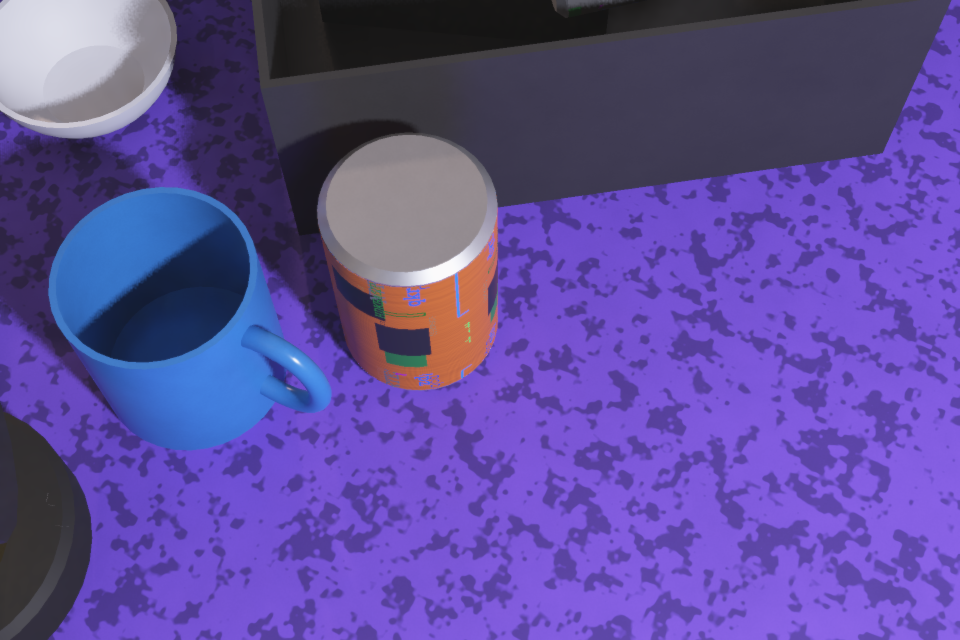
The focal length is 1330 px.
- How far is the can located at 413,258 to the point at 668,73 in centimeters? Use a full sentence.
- A string stretched from the can located at 413,258 to the point at 668,73 would measure 15.3 centimetres.
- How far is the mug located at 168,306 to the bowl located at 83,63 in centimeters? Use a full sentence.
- A string stretched from the mug located at 168,306 to the bowl located at 83,63 would measure 15.9 centimetres.
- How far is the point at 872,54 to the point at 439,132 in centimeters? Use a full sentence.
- A string stretched from the point at 872,54 to the point at 439,132 would measure 20.0 centimetres.
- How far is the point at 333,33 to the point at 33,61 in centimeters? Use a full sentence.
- A string stretched from the point at 333,33 to the point at 33,61 would measure 15.9 centimetres.
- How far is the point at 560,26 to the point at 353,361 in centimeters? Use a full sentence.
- A string stretched from the point at 560,26 to the point at 353,361 would measure 21.3 centimetres.
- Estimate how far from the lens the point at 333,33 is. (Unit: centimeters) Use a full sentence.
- The camera sees the point at 333,33 at a depth of 71.8 centimetres.
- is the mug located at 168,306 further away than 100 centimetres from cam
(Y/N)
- N
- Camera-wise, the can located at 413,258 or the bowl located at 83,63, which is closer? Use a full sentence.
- In this photo, of the can located at 413,258 and the bowl located at 83,63, the one closer to the camera is the can.
